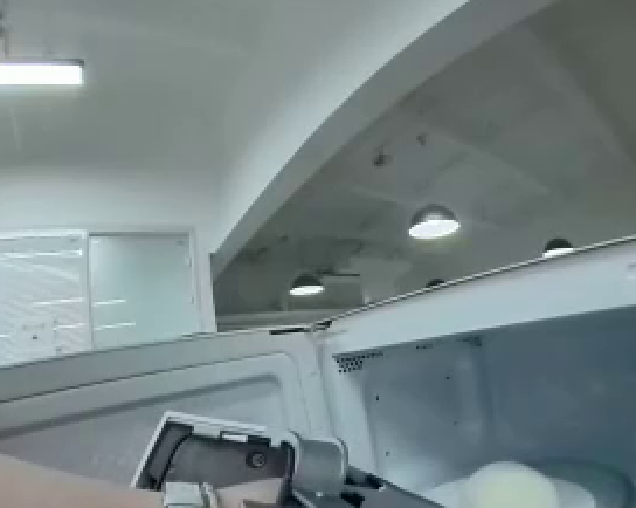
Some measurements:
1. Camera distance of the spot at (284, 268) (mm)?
Approximately 6041 millimetres.
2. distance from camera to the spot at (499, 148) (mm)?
Roughly 4029 millimetres.
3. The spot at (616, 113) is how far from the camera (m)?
It's 3.091 metres away.
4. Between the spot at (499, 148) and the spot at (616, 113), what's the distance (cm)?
About 143.6 centimetres.
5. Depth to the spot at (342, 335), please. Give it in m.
The spot at (342, 335) sits about 0.318 metres away.
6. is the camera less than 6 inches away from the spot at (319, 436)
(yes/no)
no
